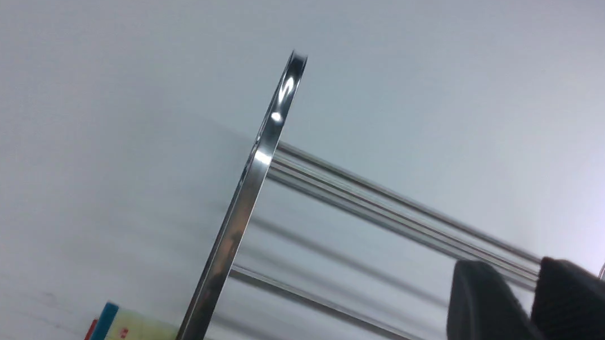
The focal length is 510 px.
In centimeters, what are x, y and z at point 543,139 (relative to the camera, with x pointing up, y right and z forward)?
(4.3, 33.7, 70.4)

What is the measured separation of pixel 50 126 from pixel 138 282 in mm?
200

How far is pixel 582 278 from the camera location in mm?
102

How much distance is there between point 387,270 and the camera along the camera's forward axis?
63.8 centimetres

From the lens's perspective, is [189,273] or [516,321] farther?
[189,273]

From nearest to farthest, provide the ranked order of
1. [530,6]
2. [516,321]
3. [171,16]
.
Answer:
[516,321] → [171,16] → [530,6]

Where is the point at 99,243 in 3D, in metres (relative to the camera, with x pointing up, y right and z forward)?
(-0.081, -0.224, 0.570)

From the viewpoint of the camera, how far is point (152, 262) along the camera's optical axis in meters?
0.578

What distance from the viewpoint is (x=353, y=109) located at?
655mm

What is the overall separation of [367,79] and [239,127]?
180mm

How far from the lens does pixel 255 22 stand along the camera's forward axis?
64.6 cm

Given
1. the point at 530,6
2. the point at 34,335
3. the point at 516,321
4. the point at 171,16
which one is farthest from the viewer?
the point at 530,6

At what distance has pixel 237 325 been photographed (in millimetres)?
603

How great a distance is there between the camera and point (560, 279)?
0.340ft

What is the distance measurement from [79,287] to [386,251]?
0.358 m

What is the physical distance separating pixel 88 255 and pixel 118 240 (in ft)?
0.113

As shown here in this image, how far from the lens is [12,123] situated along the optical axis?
571 millimetres

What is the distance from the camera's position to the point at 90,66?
0.597m

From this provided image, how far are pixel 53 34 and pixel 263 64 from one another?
242 mm

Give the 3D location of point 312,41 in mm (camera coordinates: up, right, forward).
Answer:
(166, 13, 657)

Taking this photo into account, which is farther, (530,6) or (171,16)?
(530,6)

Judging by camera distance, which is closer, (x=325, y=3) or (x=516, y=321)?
(x=516, y=321)

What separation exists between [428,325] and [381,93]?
30.5 centimetres
